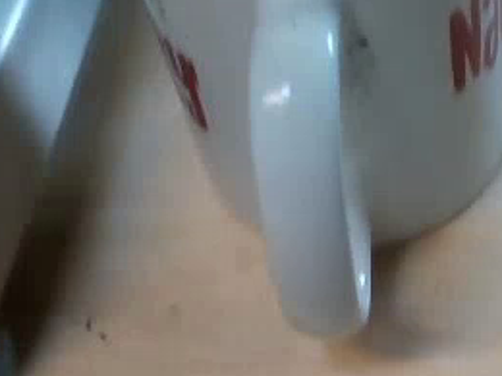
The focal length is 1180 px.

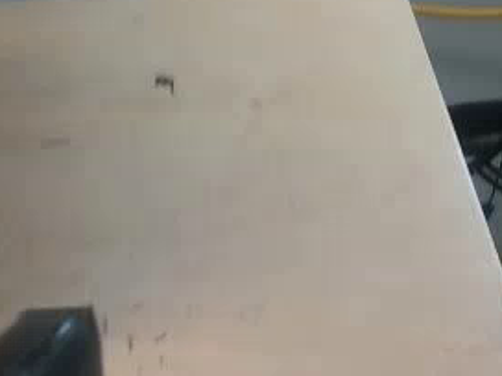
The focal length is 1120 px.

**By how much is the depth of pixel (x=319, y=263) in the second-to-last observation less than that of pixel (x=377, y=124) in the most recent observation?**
41.5 cm

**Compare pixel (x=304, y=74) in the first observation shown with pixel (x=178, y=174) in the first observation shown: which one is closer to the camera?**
Pixel (x=304, y=74) in the first observation shown

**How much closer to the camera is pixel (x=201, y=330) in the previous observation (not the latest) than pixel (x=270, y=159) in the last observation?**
34.9 cm

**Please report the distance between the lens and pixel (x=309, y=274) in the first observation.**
22.3 cm

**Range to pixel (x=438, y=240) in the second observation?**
57.3 cm

